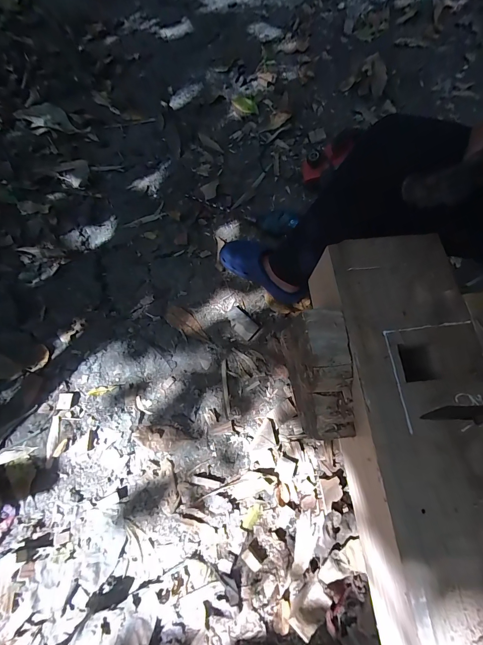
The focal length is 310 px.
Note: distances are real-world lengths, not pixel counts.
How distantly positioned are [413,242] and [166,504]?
2.332 ft

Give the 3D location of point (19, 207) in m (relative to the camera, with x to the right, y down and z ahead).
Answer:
(-0.686, -0.357, 0.948)

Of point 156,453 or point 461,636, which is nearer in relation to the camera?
point 461,636

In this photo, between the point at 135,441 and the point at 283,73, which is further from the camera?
the point at 283,73

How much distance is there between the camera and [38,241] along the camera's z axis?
2.967 ft

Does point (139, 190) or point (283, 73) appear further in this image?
point (283, 73)

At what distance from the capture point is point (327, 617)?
0.606 meters

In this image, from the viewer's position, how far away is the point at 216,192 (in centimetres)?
95.1

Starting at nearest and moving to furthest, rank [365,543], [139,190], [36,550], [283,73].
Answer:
[365,543] < [36,550] < [139,190] < [283,73]

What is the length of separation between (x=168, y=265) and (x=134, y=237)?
0.462 ft

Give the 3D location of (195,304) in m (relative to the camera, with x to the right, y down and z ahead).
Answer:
(-0.128, -0.049, 0.848)

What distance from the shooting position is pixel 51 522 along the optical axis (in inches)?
26.32

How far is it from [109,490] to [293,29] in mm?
1635

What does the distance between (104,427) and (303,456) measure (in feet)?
1.567

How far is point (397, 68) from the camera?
3.499 feet

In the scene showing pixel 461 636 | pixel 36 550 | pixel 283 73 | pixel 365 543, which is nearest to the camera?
pixel 461 636

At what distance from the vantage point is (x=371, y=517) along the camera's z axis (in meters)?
0.391

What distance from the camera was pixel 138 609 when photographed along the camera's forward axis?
0.611 meters

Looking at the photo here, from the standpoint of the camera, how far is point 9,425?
0.730 meters

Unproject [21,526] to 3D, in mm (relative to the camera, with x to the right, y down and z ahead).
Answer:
(-475, 441, 663)

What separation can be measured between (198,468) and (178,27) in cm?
160.8

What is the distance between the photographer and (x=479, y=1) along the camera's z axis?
3.775ft

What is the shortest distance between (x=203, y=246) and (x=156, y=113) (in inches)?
21.63
